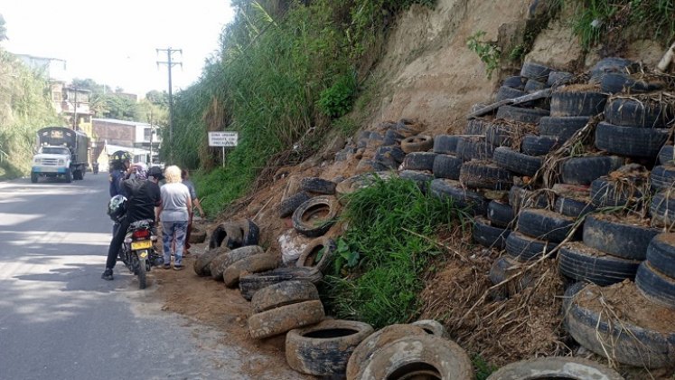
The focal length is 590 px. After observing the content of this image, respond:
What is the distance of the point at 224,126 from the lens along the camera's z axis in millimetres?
23047

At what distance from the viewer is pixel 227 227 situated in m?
10.2

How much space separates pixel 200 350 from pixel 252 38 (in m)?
20.2

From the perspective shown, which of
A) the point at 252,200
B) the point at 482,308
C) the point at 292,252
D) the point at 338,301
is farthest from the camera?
the point at 252,200

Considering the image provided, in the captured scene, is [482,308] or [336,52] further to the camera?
[336,52]

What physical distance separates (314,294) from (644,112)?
12.0 ft

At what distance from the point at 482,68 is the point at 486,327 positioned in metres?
7.07

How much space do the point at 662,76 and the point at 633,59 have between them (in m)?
1.96

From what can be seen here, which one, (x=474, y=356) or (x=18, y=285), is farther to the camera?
(x=18, y=285)

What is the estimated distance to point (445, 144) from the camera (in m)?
8.12

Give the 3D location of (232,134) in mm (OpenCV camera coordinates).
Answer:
(-3512, -1862, 19875)

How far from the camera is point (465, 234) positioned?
685 centimetres

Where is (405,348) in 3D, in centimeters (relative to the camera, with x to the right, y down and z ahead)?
(52, 121, 454)

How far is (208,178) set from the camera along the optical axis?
2112cm

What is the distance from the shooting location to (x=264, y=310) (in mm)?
6113

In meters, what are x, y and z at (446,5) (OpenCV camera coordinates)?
(2.53, -4.26, 13.75)

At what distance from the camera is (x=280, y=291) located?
6113 millimetres

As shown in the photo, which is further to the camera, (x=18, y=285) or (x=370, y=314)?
(x=18, y=285)

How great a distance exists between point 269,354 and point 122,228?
4.00m

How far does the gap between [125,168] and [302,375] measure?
290 inches

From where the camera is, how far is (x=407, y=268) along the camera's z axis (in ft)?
21.6

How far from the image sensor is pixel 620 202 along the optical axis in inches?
198

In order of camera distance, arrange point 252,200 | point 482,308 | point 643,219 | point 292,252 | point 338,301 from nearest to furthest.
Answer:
point 643,219, point 482,308, point 338,301, point 292,252, point 252,200
